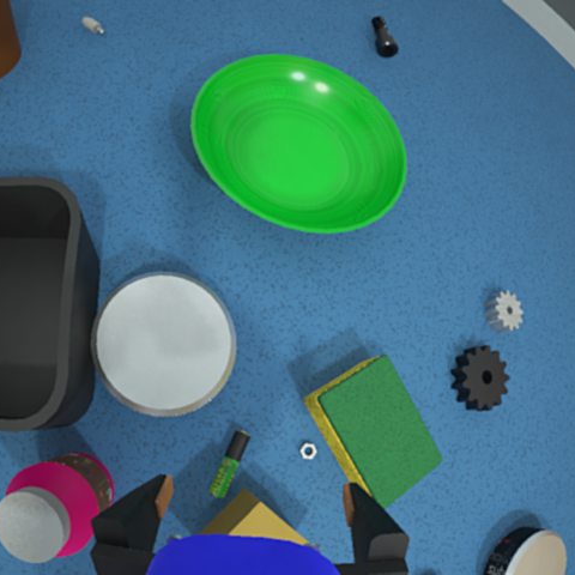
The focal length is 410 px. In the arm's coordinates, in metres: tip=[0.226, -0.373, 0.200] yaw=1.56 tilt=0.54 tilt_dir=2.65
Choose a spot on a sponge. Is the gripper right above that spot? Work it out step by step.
Sponge: at (375, 429)
Where the gripper would land: (219, 458)
Gap right in the picture: about 0.093 m
Gap up in the picture: about 0.021 m
Picture right, in the arm's axes = (cos(yaw), sin(yaw)) = (cos(1.56), sin(1.56)) = (0.011, 1.000)
Picture up, in the arm's axes = (-sin(yaw), cos(yaw)) = (-1.000, 0.011)
Move = gap right * picture right + gap up * picture up = 0.093 * (0.011, 1.000) + 0.021 * (-1.000, 0.011) = (-0.020, 0.093) m
New position = tip + move = (0.226, -0.373) + (-0.020, 0.093) = (0.206, -0.280) m
Distance to move = sqrt((-0.020)^2 + 0.093^2) = 0.095 m
Lined up (within 0.02 m)? 0.095 >= 0.02, so no
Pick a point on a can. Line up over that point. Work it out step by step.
Can: at (163, 344)
Where the gripper would land: (219, 458)
Gap right in the picture: about -0.039 m
Gap up in the picture: about 0.066 m
Picture right, in the arm's axes = (cos(yaw), sin(yaw)) = (cos(1.56), sin(1.56)) = (0.011, 1.000)
Picture up, in the arm's axes = (-sin(yaw), cos(yaw)) = (-1.000, 0.011)
Move = gap right * picture right + gap up * picture up = -0.039 * (0.011, 1.000) + 0.066 * (-1.000, 0.011) = (-0.066, -0.038) m
New position = tip + move = (0.226, -0.373) + (-0.066, -0.038) = (0.160, -0.411) m
Distance to move = sqrt((-0.066)^2 + (-0.038)^2) = 0.076 m
Already lined up (within 0.02 m)? 0.076 >= 0.02, so no
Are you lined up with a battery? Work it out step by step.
Battery: at (229, 464)
Where the gripper would land: (219, 458)
Gap right in the picture: about 0.005 m
Gap up in the picture: about -0.002 m
Picture right, in the arm's axes = (cos(yaw), sin(yaw)) = (cos(1.56), sin(1.56)) = (0.011, 1.000)
Picture up, in the arm's axes = (-sin(yaw), cos(yaw)) = (-1.000, 0.011)
Move = gap right * picture right + gap up * picture up = 0.005 * (0.011, 1.000) + (-0.002) * (-1.000, 0.011) = (0.002, 0.005) m
New position = tip + move = (0.226, -0.373) + (0.002, 0.005) = (0.228, -0.368) m
Distance to move = sqrt(0.002^2 + 0.005^2) = 0.005 m
Lined up (within 0.02 m)? 0.005 < 0.02, so yes
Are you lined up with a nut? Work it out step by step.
Nut: at (302, 451)
Where the gripper would land: (219, 458)
Gap right in the picture: about 0.053 m
Gap up in the picture: about 0.007 m
Picture right, in the arm's axes = (cos(yaw), sin(yaw)) = (cos(1.56), sin(1.56)) = (0.011, 1.000)
Picture up, in the arm's axes = (-sin(yaw), cos(yaw)) = (-1.000, 0.011)
Move = gap right * picture right + gap up * picture up = 0.053 * (0.011, 1.000) + 0.007 * (-1.000, 0.011) = (-0.006, 0.053) m
New position = tip + move = (0.226, -0.373) + (-0.006, 0.053) = (0.220, -0.320) m
Distance to move = sqrt((-0.006)^2 + 0.053^2) = 0.053 m
Lined up (within 0.02 m)? 0.053 >= 0.02, so no
